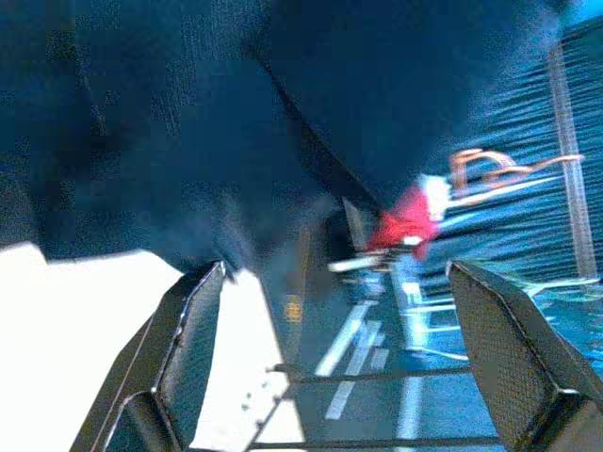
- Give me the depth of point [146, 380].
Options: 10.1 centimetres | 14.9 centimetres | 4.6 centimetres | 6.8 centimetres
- 6.8 centimetres
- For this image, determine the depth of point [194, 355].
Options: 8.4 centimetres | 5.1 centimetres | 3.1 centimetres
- 8.4 centimetres
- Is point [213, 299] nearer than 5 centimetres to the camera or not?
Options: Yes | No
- No
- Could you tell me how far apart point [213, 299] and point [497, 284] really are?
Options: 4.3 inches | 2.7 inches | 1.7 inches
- 2.7 inches
